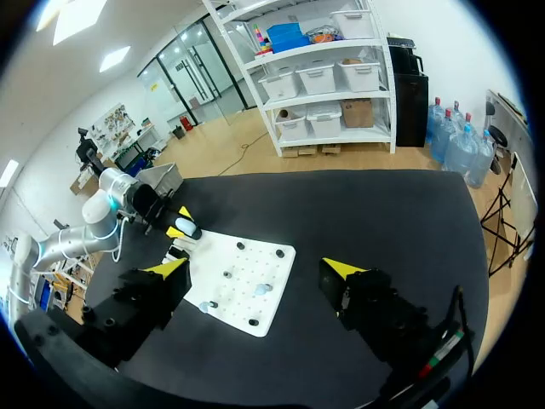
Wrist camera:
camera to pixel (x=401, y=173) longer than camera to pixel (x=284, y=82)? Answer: no
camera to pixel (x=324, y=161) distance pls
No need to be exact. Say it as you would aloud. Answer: one hundred fifty-four centimetres
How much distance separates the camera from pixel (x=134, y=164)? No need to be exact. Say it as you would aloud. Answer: three hundred five centimetres
